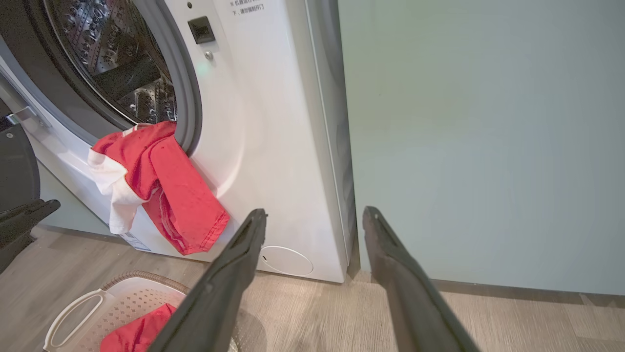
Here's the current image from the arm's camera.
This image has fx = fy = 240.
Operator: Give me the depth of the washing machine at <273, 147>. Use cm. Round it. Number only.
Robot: 28
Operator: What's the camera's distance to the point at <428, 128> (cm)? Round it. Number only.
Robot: 23
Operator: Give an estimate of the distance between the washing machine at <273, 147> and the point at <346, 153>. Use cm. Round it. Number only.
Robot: 9
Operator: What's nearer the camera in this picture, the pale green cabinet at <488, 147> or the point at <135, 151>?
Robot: pale green cabinet at <488, 147>
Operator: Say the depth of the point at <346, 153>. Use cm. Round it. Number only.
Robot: 29
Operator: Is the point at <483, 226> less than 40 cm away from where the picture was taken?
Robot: yes
